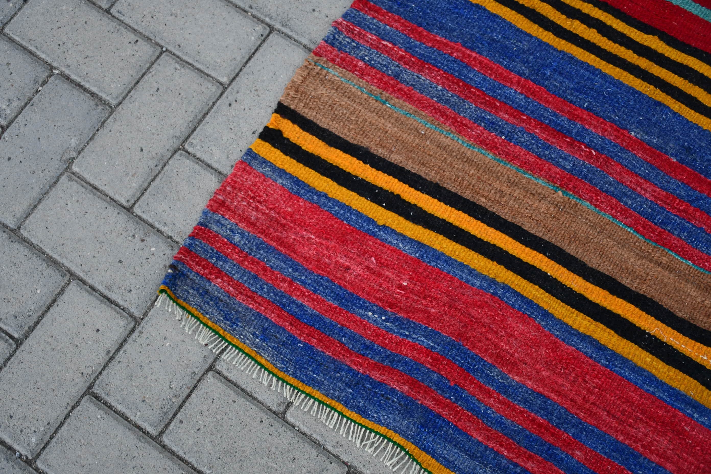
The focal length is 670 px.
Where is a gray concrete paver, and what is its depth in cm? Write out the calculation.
Pixel: (146, 129)
Opposite edges: (98, 186), (196, 71)
Apparent span = √((196 − 98)² + (186 − 71)²) = 151 px
Real span ≈ 19.6 cm
Depth = focal length × real span ÷ apparent span = 670 × 19.6 ÷ 151 = 87.0 cm
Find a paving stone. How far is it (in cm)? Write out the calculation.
Pixel: (102, 243)
Opposite edges: (42, 202), (158, 284)
Apparent span = √((158 − 42)² + (284 − 202)²) = 142 px
Real span ≈ 17.9 cm
Depth = focal length × real span ÷ apparent span = 670 × 17.9 ÷ 142 = 84.5 cm
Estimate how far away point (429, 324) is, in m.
0.805
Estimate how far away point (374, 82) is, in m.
0.863
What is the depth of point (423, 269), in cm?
81.6
